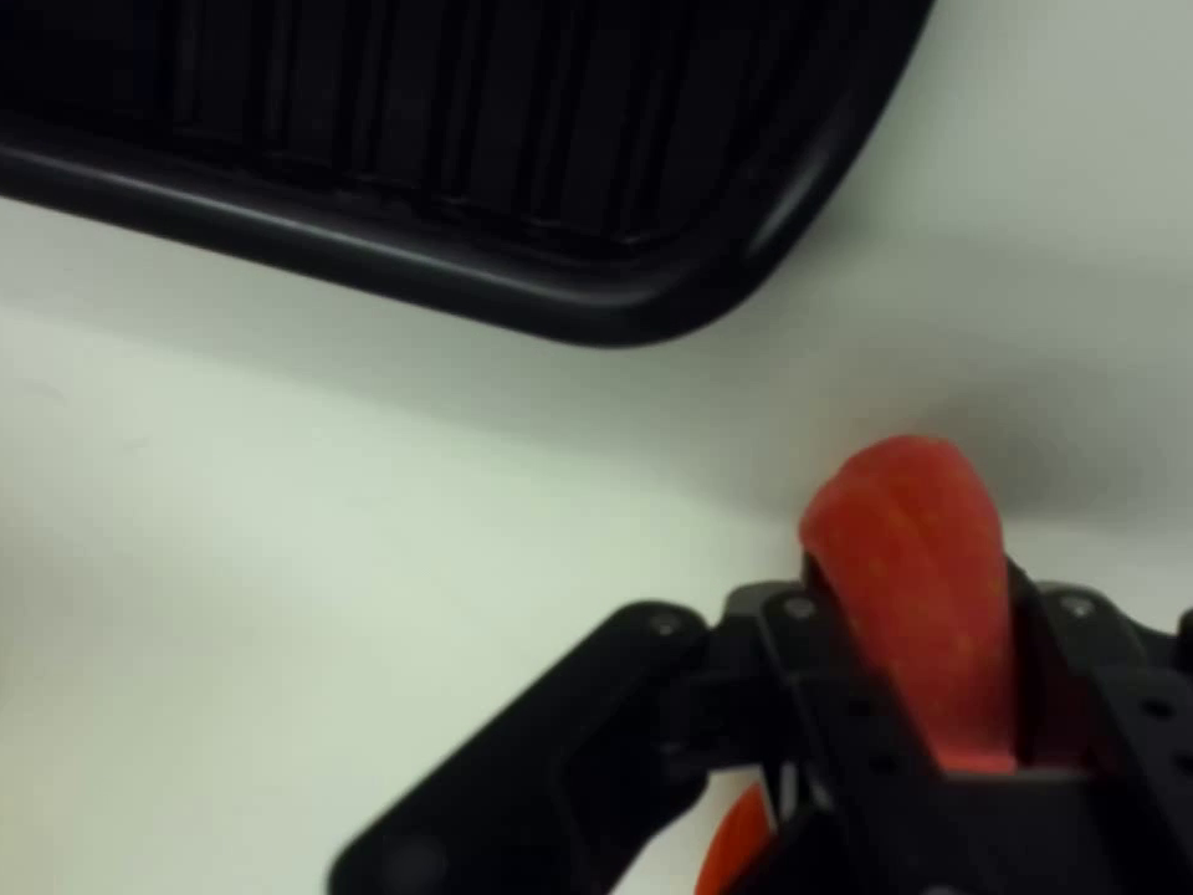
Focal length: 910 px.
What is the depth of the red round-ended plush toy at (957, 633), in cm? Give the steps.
Real size ≈ 5.4 cm
Edges: (858, 453), (1017, 741)
Size in the image = √((1017 − 858)² + (741 − 453)²) = 329 px
Distance from the camera = focal length × real size ÷ size in the image = 910 × 5.4 ÷ 329 = 14.9 cm
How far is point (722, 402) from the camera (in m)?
0.18
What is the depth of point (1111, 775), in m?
0.09
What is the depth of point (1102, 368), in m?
0.17
